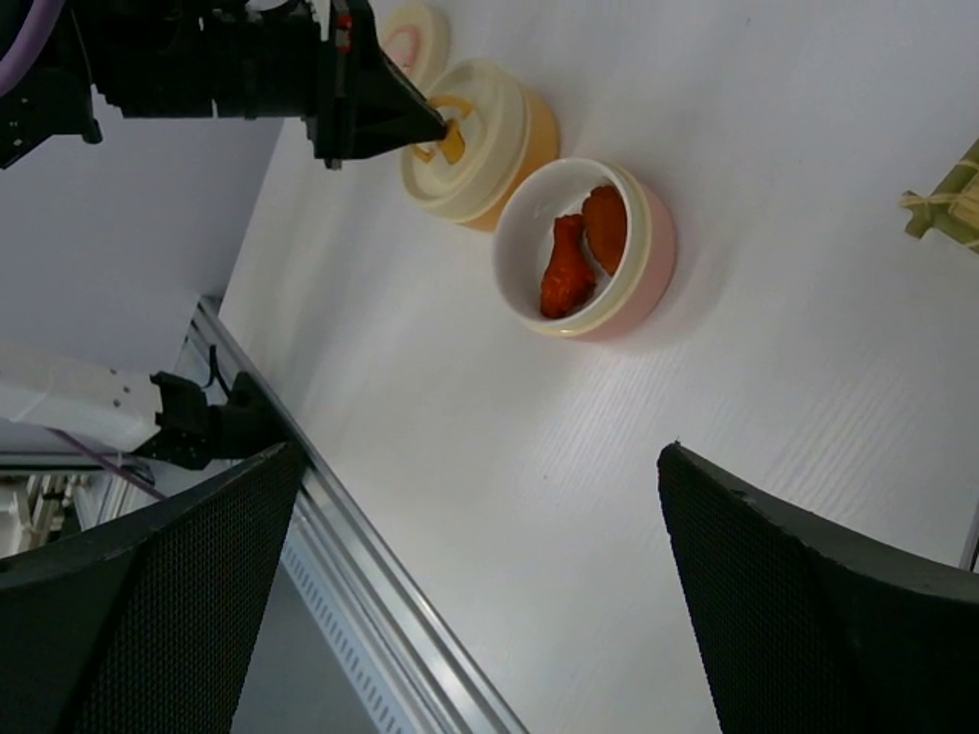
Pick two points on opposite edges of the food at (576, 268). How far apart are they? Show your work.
Physical size ≈ 2.8 cm
Edge pixels: (550, 263), (592, 272)
Apparent size = √((592 − 550)² + (272 − 263)²) = 43 px
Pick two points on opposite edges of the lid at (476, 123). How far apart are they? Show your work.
Physical size ≈ 10.8 cm
Edge pixels: (436, 212), (501, 69)
Apparent size = √((501 − 436)² + (212 − 69)²) = 157 px
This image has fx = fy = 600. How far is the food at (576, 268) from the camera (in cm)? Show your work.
Distance = focal length × physical size ÷ apparent size = 600 × 2.8 ÷ 43 = 39.1 cm
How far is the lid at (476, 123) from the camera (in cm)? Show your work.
Distance = focal length × physical size ÷ apparent size = 600 × 10.8 ÷ 157 = 41.3 cm
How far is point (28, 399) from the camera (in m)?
0.492
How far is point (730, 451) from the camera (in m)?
0.344
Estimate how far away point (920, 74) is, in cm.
29.9
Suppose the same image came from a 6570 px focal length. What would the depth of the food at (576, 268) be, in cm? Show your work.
Distance = focal length × physical size ÷ apparent size = 6570 × 2.8 ÷ 43 = 427.8 cm
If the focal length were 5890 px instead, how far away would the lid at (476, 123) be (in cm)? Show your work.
Distance = focal length × physical size ÷ apparent size = 5890 × 10.8 ÷ 157 = 405.2 cm
